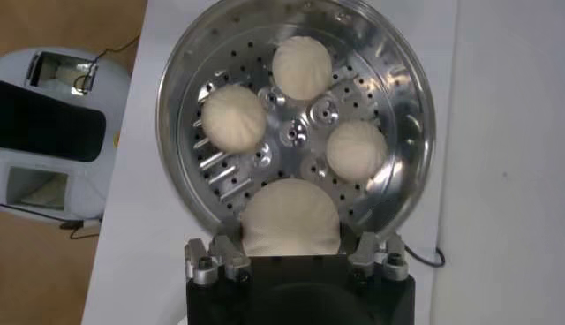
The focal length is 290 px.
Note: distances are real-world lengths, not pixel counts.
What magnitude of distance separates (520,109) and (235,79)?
55.1cm

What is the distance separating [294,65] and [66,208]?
963mm

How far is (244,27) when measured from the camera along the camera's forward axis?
366 mm

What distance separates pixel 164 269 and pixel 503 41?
771mm

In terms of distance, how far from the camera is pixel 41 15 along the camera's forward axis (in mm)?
1152

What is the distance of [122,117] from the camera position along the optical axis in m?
0.960

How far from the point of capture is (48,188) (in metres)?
1.024

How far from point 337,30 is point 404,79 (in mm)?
104

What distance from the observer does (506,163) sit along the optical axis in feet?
1.756

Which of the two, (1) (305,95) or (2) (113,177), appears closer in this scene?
(1) (305,95)

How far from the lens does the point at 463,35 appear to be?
584 mm

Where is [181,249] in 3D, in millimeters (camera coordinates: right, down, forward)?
(-171, 136, 481)

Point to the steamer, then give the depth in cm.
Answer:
(407, 106), 35.0 cm

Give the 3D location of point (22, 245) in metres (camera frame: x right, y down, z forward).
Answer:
(-1.000, 0.295, 1.100)

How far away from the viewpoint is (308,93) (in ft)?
1.140

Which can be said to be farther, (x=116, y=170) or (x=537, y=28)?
(x=537, y=28)

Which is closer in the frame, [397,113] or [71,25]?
[397,113]

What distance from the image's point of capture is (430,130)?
12.67 inches

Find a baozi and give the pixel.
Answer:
(290, 218)
